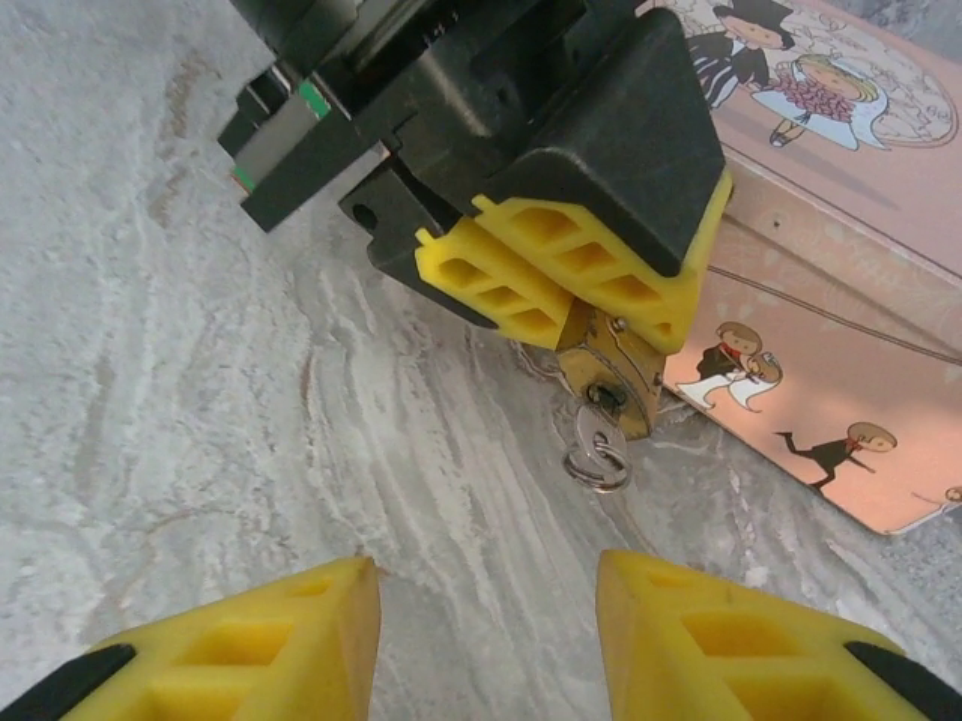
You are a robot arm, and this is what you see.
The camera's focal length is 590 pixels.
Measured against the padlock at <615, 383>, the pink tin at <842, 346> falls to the right in the image.
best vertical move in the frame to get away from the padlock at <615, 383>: down
